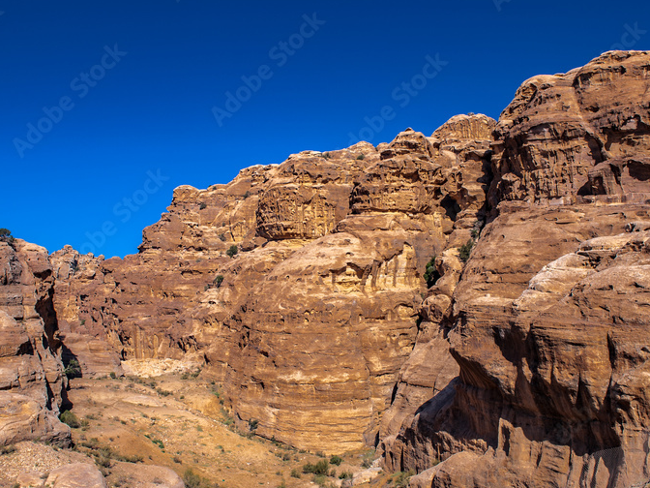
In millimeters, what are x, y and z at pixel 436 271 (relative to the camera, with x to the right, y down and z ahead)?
(7677, 1916, 39252)

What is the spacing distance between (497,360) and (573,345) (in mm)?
3338

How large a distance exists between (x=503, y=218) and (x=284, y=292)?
15.2m

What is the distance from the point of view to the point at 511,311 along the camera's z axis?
19.2m

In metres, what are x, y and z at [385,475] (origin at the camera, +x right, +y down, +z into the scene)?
(2.87, 11.00, 26.76)

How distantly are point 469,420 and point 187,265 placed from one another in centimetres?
3713

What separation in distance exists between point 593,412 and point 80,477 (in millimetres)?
17112

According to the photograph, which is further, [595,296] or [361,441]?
[361,441]

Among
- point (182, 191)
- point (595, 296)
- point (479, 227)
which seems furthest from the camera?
point (182, 191)

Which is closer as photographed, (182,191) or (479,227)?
(479,227)

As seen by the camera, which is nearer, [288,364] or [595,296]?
[595,296]

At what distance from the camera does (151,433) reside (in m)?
31.5

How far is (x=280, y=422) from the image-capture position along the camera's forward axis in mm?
34246

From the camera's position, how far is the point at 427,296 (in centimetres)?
3689

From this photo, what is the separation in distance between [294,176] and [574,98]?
2372 centimetres

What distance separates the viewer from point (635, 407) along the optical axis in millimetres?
15119

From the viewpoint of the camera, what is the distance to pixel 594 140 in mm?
30317

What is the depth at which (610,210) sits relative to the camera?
25.9 meters

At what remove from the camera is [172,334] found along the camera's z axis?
48371 mm

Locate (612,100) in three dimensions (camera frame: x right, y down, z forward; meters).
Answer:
(15.27, -7.60, 30.63)

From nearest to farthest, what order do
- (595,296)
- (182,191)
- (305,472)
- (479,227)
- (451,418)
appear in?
(595,296) < (451,418) < (305,472) < (479,227) < (182,191)

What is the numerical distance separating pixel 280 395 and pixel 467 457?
52.6 ft

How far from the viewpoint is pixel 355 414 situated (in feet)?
112
